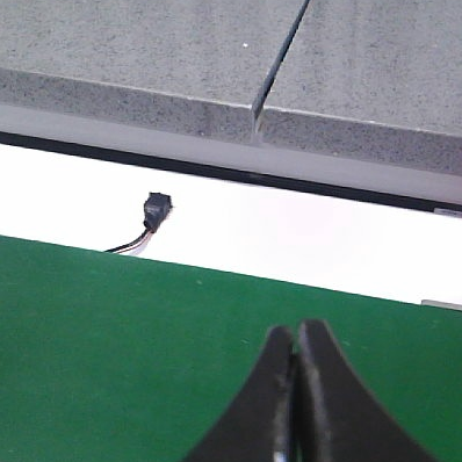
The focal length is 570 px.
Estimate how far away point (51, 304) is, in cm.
35.8
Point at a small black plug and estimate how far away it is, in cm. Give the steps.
Position in the image: (158, 206)
Endpoints: (146, 226), (164, 194)
Size in pixels = sqrt((164 - 146)^2 + (226 - 194)^2) = 37 px
Real size ≈ 3.5 cm
Depth = focal length * real size / size in pixels = 570 * 3.5 / 37 = 53.9 cm
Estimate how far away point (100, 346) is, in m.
0.34
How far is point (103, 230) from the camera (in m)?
0.51
